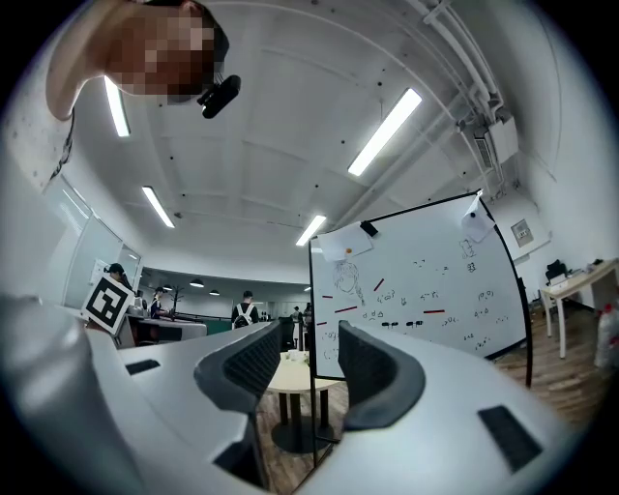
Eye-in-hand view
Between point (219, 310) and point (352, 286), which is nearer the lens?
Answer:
For point (352, 286) versus point (219, 310), closer to the camera is point (352, 286).
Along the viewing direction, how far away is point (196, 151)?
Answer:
From the lens, point (196, 151) is about 1.96 meters away.
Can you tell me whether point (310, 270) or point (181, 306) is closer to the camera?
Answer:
Between point (310, 270) and point (181, 306), the one closer to the camera is point (310, 270).
